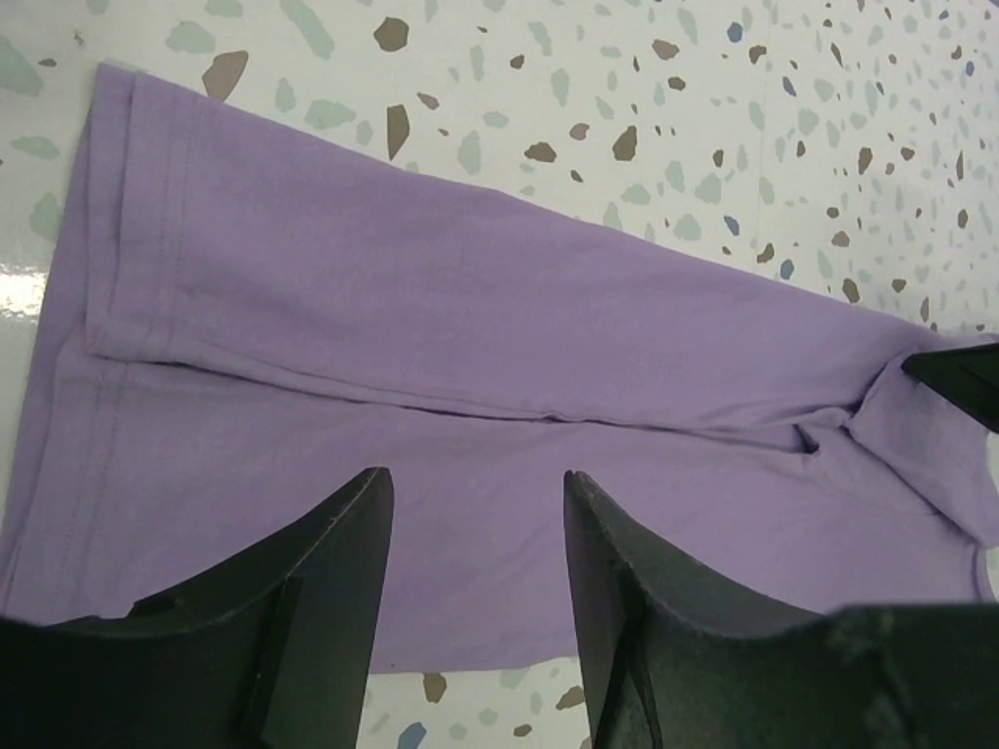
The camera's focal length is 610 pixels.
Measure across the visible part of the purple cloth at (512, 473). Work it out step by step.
Actual size ~ 23.3 cm
Opposite edges: (474, 667), (563, 217)
Size in pixels = sqrt((563 - 474)**2 + (667 - 217)**2) = 459 px
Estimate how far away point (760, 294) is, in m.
0.394
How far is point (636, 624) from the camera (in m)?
0.072
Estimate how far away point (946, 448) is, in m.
0.493
